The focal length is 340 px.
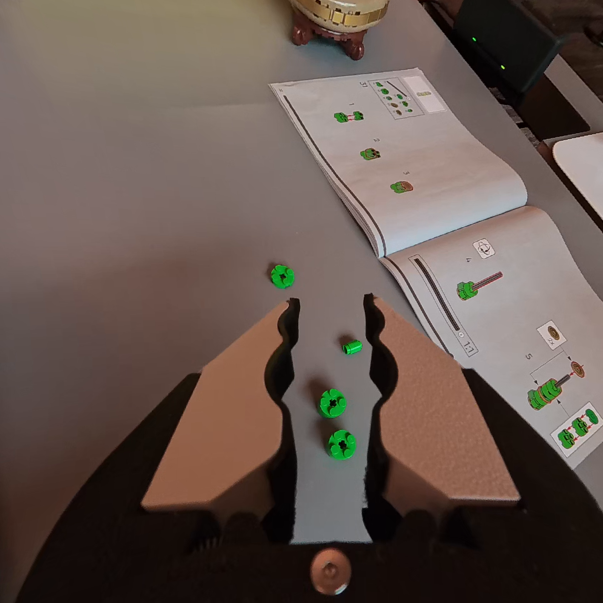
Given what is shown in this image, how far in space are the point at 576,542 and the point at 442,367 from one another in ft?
0.155

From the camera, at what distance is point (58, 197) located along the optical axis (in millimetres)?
245

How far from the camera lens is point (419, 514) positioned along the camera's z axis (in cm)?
5.5

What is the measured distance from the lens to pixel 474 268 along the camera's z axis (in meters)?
0.264

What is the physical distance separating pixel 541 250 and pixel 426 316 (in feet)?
0.453

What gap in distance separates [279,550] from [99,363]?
0.599ft

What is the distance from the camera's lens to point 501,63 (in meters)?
0.405

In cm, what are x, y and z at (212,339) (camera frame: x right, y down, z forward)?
(-5.2, 2.5, 21.4)

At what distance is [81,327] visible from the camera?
20.7 cm

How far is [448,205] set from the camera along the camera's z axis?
0.284 metres

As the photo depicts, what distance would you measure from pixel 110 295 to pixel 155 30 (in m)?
0.261

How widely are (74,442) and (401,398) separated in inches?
6.90

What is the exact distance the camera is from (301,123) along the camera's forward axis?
31.6 centimetres

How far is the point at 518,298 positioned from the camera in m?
0.262

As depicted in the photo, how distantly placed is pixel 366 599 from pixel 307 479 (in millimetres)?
152

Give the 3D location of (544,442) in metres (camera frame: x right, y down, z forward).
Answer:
(0.053, 0.031, 0.066)

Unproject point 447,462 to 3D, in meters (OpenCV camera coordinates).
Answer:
(0.030, 0.033, 0.064)

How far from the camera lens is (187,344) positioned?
21.1 centimetres
